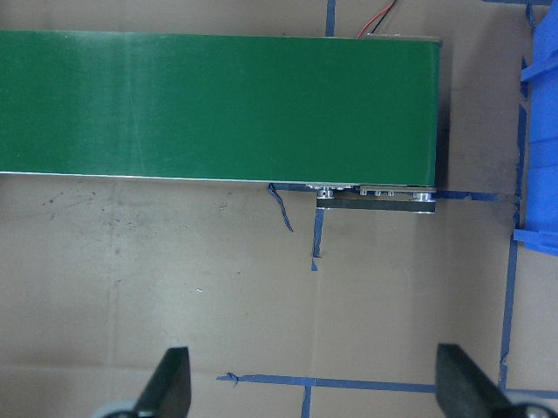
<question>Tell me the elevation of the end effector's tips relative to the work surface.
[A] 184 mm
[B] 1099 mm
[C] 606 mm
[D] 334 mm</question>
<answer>D</answer>
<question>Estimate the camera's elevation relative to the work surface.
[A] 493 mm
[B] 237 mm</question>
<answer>A</answer>
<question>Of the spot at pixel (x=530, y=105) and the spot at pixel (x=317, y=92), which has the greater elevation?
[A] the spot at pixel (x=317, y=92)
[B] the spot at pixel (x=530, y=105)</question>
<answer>A</answer>
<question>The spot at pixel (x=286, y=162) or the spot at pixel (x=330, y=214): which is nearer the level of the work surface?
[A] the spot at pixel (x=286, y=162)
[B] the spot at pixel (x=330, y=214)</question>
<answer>B</answer>
